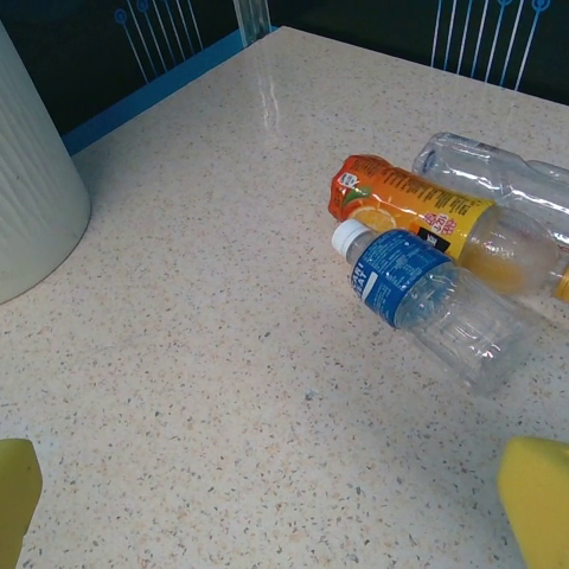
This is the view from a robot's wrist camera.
(1) After spinning the image a full circle, would the orange-labelled bottle seen at (436, 218) lie left or right of centre?
A: right
B: left
Solution: A
(2) If the arm jogs its gripper a bit to the left in the camera image, does that move it toward or away from the blue-labelled bottle seen at (424, 298)?
A: away from
B: toward
Solution: A
(3) If only the right half of the picture were kept, would the blue-labelled bottle seen at (424, 298) be cropped out?
A: no
B: yes
Solution: A
(4) To tap the orange-labelled bottle seen at (436, 218) on the edge nearest to the gripper, which edge should the gripper aim for, right or left as seen by the camera?
A: right
B: left
Solution: B
